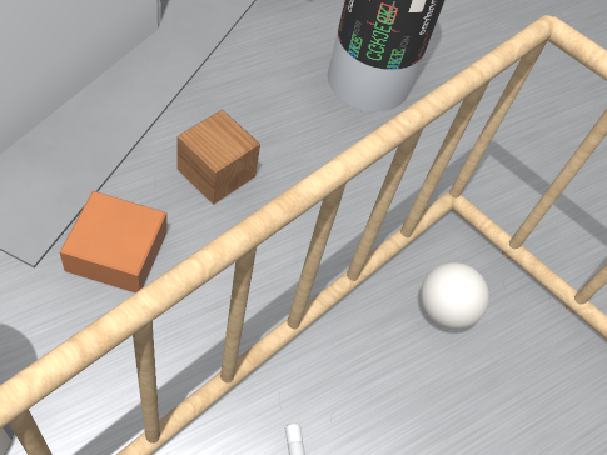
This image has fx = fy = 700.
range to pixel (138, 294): 217 millimetres
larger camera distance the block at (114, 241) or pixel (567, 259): pixel (567, 259)
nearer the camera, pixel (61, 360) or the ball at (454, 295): pixel (61, 360)
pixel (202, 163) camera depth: 399 millimetres
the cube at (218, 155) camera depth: 398 millimetres
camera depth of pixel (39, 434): 224 millimetres
